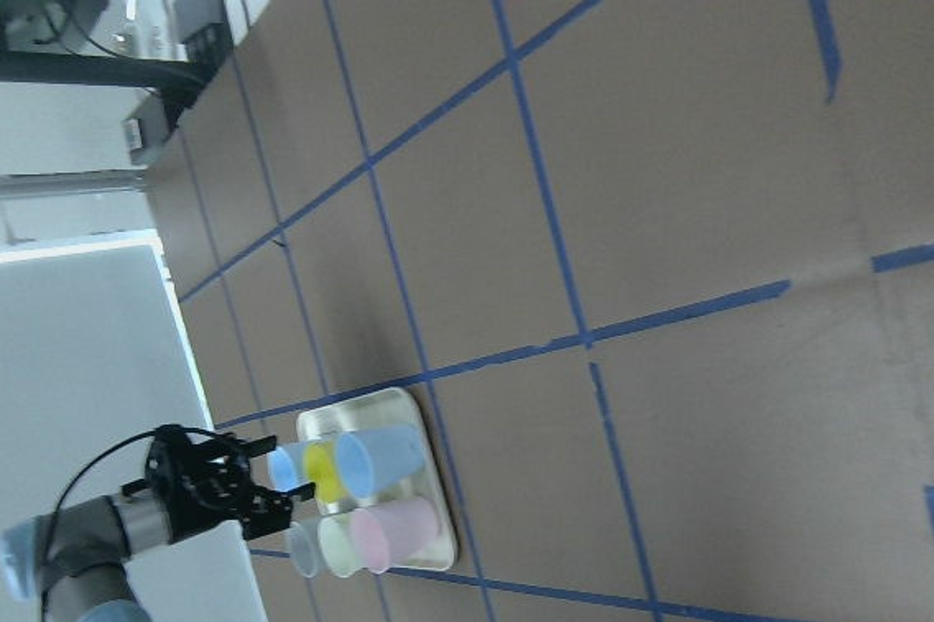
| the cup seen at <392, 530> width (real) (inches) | 3 |
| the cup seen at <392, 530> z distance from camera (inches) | 33 |
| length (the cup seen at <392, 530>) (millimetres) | 102 |
